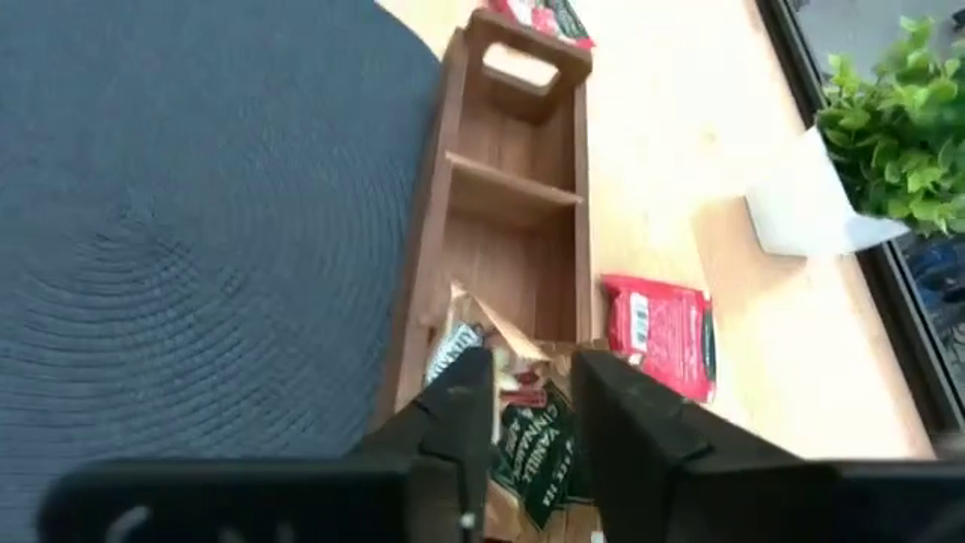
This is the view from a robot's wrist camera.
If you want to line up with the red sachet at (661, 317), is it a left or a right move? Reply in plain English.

The red sachet at (661, 317)? right.

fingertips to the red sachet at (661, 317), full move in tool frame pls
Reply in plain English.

Move 8.6 cm right, 6.2 cm down and 15.1 cm forward.

